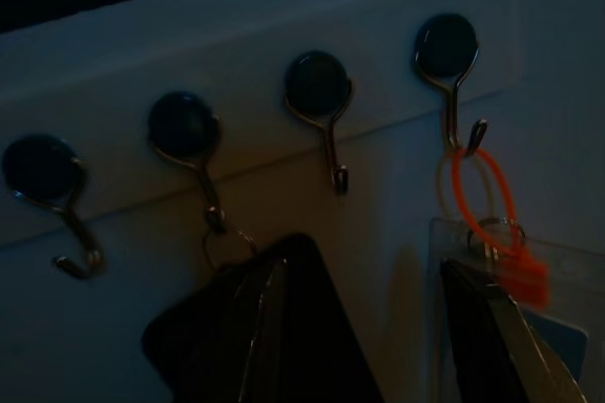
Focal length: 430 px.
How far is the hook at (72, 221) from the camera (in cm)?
11.2
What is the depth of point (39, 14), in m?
0.104
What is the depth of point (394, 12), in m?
0.124
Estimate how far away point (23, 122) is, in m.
0.108
